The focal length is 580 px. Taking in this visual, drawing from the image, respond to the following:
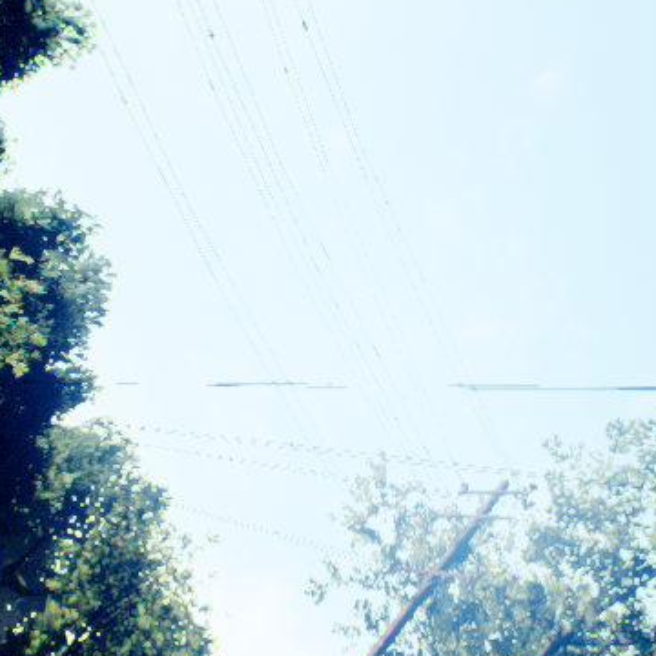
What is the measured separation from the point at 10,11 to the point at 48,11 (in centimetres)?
294

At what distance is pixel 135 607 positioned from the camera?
194 ft

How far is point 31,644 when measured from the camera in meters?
76.6

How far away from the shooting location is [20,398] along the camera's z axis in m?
66.4

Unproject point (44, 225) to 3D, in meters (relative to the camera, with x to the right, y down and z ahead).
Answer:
(-35.85, -13.33, 81.64)

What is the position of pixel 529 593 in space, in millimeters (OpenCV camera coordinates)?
(5546, 7192, 15146)

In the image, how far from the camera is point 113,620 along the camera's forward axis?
59.4 metres

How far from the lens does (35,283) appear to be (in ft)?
169

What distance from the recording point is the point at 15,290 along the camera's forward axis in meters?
47.6

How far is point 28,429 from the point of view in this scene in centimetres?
6647

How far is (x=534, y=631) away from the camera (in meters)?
15.2

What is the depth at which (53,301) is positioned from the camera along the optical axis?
74.9 metres

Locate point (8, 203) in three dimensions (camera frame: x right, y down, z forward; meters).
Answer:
(-36.48, -14.55, 74.03)
